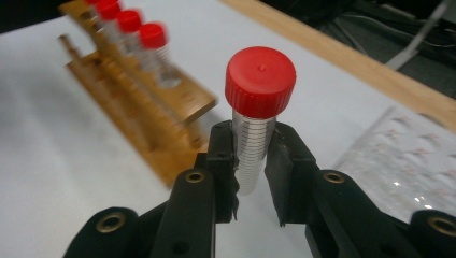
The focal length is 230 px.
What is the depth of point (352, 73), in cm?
38.3
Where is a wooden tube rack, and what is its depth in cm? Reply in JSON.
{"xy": [154, 113], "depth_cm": 27.3}
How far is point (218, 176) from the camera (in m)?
0.08
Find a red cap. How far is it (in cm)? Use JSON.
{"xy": [260, 69], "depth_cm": 5.9}
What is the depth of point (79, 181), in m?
0.24
